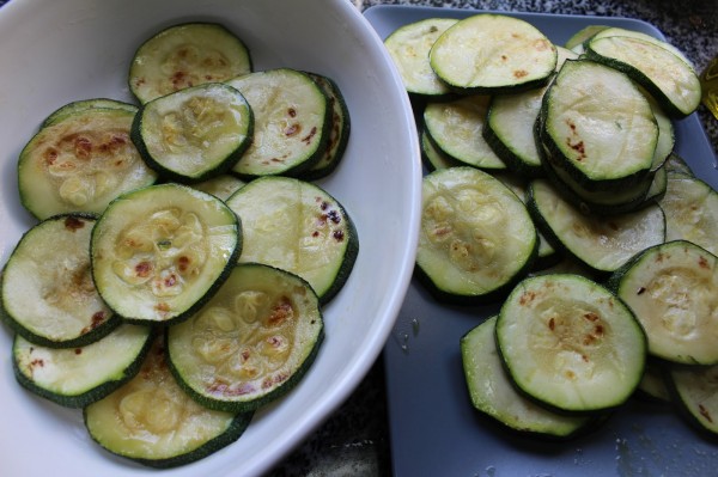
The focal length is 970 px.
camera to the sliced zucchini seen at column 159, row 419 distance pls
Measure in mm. Close to 372 mm.
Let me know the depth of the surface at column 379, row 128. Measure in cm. That's 41 cm.
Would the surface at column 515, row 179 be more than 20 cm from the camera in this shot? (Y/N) Y
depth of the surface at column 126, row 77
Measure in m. 0.46 m.
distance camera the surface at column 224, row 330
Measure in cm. Roughly 38 cm from the viewpoint.
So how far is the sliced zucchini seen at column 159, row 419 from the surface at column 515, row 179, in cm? Roughly 22 cm.
